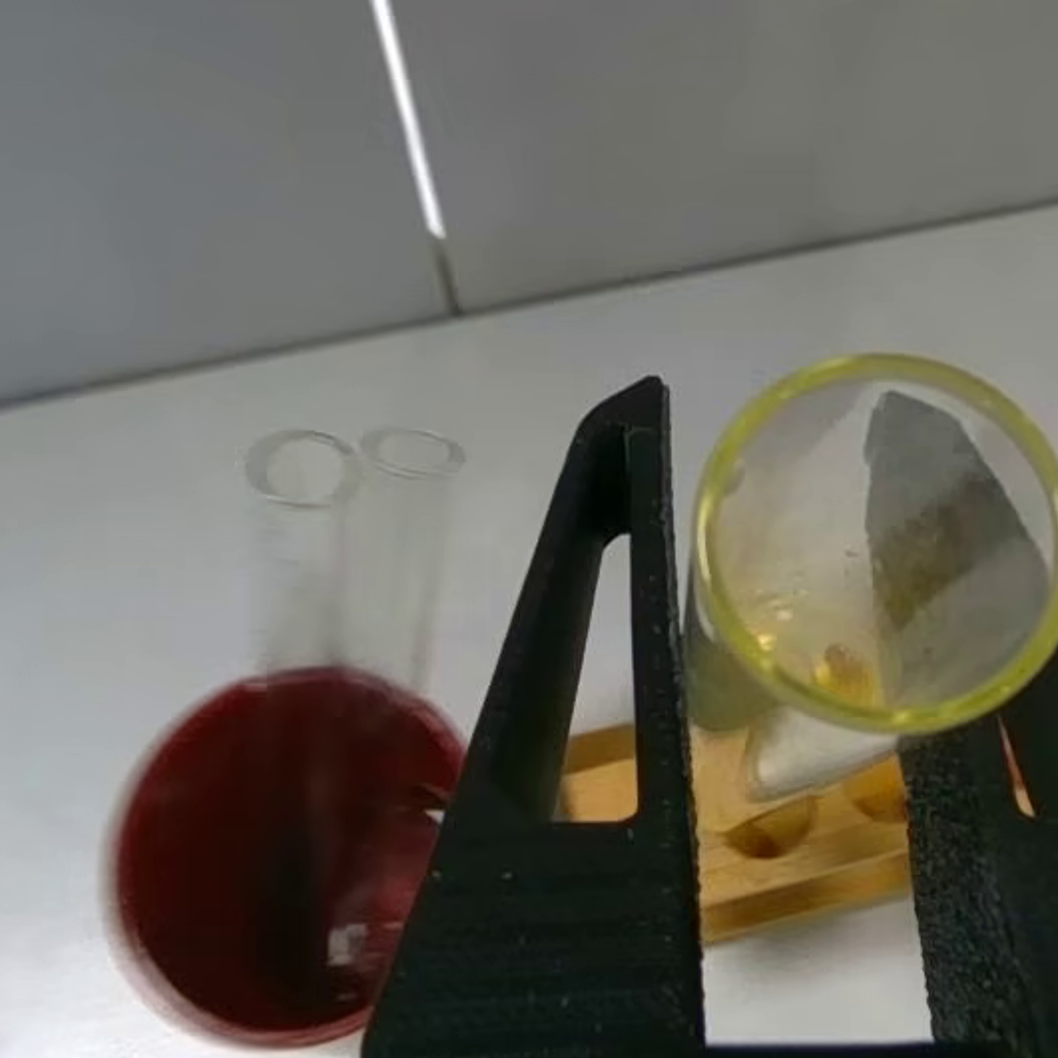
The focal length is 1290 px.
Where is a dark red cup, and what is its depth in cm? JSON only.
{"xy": [277, 823], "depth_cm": 33.4}
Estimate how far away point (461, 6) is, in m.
0.329
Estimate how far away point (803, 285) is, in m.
0.466
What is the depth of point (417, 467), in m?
0.433
